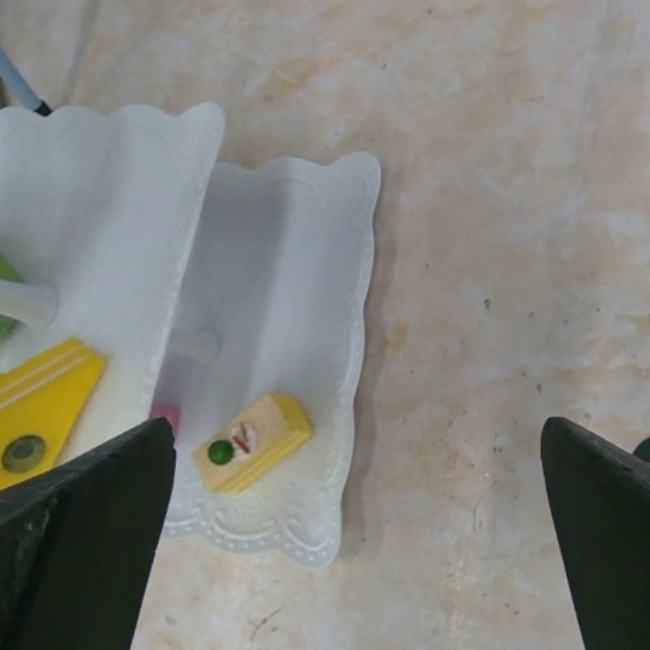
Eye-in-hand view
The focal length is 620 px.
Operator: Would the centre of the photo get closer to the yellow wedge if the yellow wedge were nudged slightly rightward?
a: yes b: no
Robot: a
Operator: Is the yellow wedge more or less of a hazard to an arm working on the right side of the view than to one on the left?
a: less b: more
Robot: a
